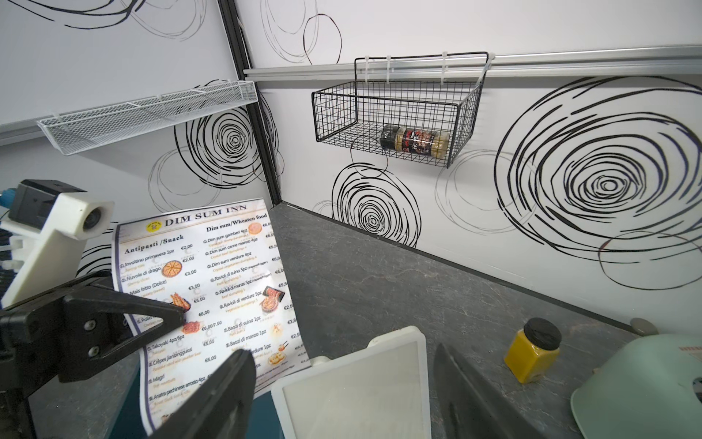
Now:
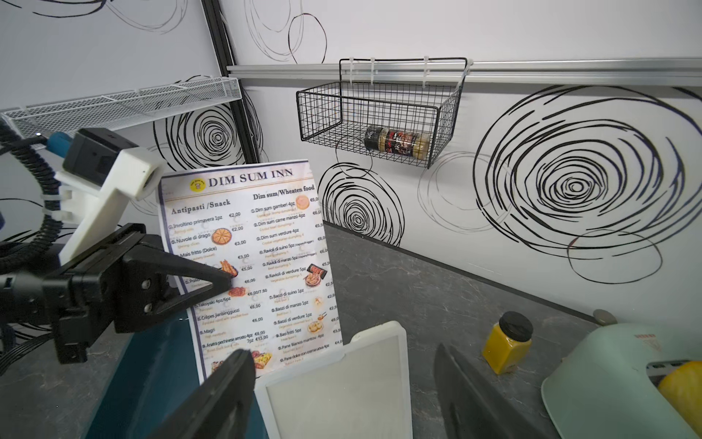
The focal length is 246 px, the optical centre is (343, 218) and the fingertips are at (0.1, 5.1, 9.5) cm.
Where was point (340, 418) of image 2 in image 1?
[356, 422]
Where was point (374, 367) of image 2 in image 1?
[391, 373]
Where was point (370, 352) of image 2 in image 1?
[387, 357]
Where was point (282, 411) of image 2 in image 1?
[297, 412]
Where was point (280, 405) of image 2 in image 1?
[295, 407]
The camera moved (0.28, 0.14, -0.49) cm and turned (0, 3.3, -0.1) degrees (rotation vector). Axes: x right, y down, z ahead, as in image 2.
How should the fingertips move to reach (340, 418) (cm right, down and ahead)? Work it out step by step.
Same point in image 1: (356, 422)
Lens distortion: small
Corrected for the turn = (356, 422) rotated by (0, -3.3, 0.1) degrees = (341, 422)
Disparity in y = 422 - 418 = 4 px, too small to triangulate
Estimated depth ~ 27.4 cm
Right of the camera ~ -0.3 cm
Down from the camera ~ 20.8 cm
Offset = (right, down, depth) - fingertips = (-0.3, 20.8, 27.4) - (0.1, 5.1, 9.5) = (-0.4, 15.7, 17.9) cm
Between the fingers? no
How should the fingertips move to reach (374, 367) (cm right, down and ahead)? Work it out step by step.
Same point in image 1: (391, 373)
Lens distortion: small
Corrected for the turn = (391, 373) rotated by (0, -3.3, 0.1) degrees = (376, 372)
Disparity in y = 372 - 367 = 5 px, too small to triangulate
Estimated depth ~ 27.5 cm
Right of the camera ~ 3.4 cm
Down from the camera ~ 15.6 cm
Offset = (right, down, depth) - fingertips = (3.4, 15.6, 27.5) - (0.1, 5.1, 9.5) = (3.3, 10.5, 18.0) cm
Between the fingers? no
